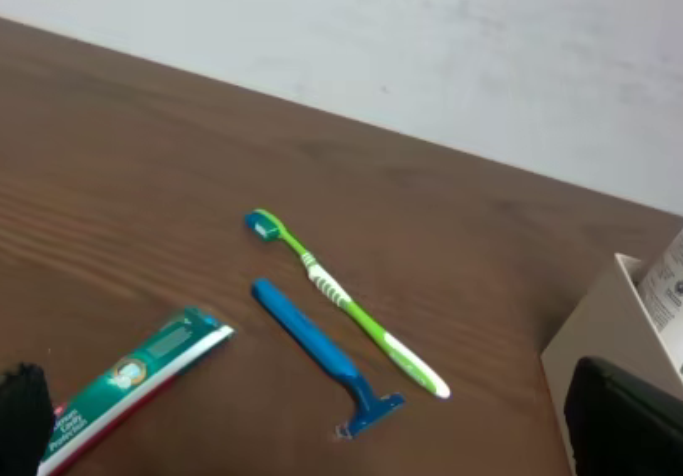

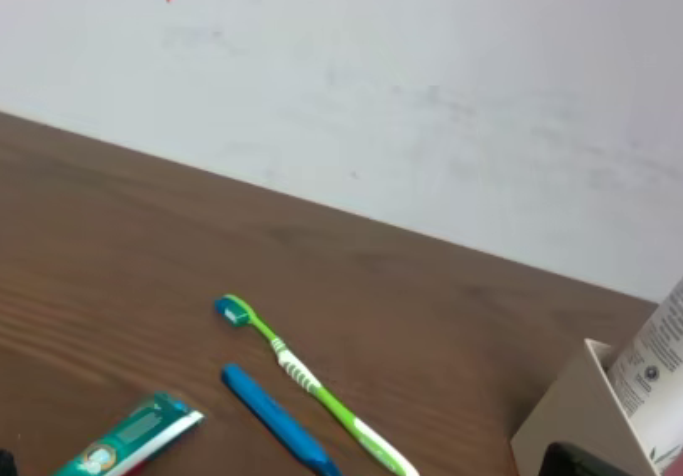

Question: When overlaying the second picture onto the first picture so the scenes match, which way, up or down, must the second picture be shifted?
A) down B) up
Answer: B) up

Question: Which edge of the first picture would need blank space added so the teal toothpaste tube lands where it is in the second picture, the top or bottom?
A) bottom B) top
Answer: B) top

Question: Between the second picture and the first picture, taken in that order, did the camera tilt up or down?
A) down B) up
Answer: A) down

